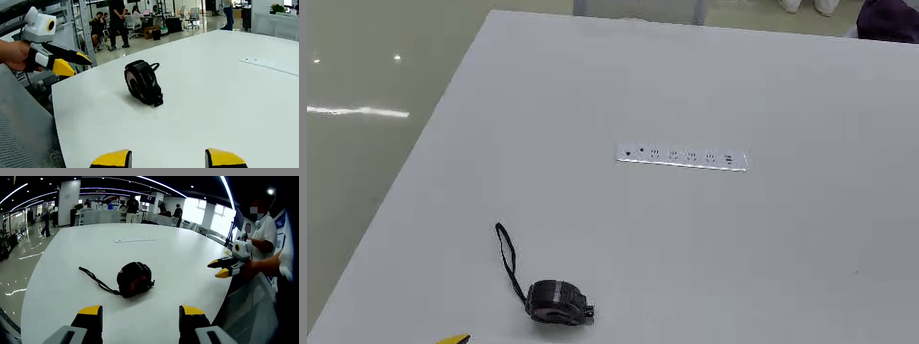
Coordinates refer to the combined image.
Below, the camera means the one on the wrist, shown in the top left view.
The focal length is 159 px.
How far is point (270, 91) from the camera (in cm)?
32.1
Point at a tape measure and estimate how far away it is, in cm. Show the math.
Location: (143, 83)
Opposite edges: (140, 60), (145, 104)
Span in the image = √((145 - 140)² + (104 - 60)²) = 44 px
Real span ≈ 9.4 cm
Distance = focal length × real span / span in the image = 159 × 9.4 / 44 = 34.0 cm
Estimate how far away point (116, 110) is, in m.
0.323
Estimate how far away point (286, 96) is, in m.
0.293
